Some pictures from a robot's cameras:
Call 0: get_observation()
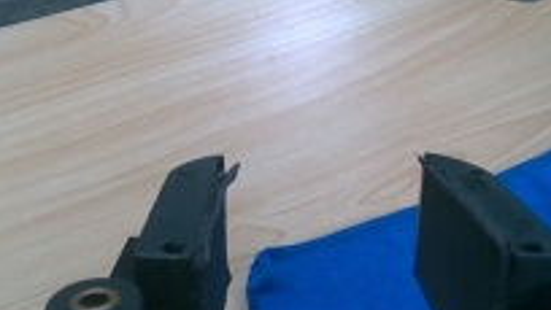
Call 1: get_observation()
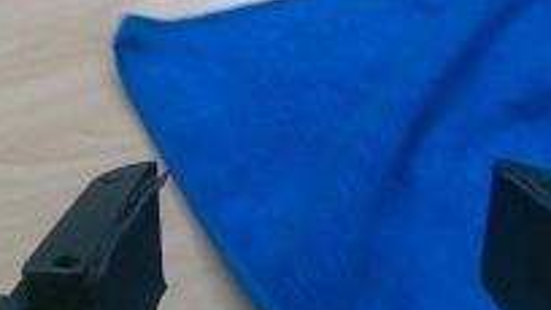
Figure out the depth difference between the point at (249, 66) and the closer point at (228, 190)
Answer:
It's 43 millimeters deeper.
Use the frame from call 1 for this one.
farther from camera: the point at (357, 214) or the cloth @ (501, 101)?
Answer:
The cloth @ (501, 101) is further.
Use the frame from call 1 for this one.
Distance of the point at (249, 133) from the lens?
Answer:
Roughly 221 millimeters from the viewpoint.
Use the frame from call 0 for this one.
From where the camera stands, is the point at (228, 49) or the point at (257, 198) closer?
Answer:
The point at (257, 198) is closest.
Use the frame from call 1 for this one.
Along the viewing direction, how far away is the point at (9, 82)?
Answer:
I'd say 235 millimeters.
